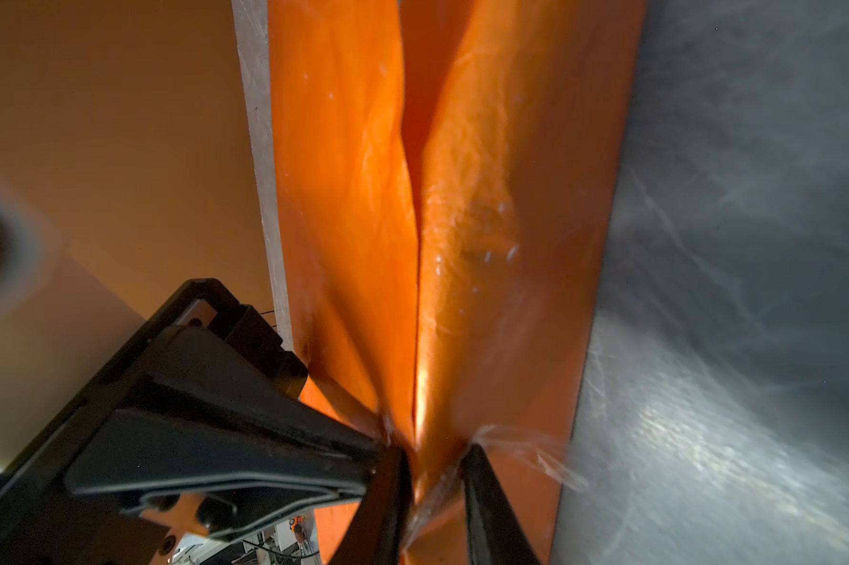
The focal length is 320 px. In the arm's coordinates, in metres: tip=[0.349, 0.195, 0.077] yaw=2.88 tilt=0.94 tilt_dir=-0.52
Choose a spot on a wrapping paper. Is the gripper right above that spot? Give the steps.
Wrapping paper: pixel (450, 110)
Going straight down, the gripper lands at: (564, 383)
Offset right in the image ~ 0.015 m (measured in the arm's xy plane; from this camera angle, the point appears left of the landing spot)
Offset up in the image ~ 0.086 m
Image right, in the arm's axes = (cos(yaw), sin(yaw)) = (cos(2.88), sin(2.88)) = (-0.966, 0.259)
Image up, in the arm's axes = (-sin(yaw), cos(yaw)) = (-0.259, -0.966)
Move = offset right * image right + offset up * image up = 0.015 * (-0.966, 0.259) + 0.086 * (-0.259, -0.966) = (-0.037, -0.079) m
Goal = tip + move = (0.349, 0.195) + (-0.037, -0.079) = (0.312, 0.116) m
Length of the move = sqrt((-0.037)**2 + (-0.079)**2) = 0.087 m
Lined up (within 0.02 m)? 0.087 >= 0.02, so no
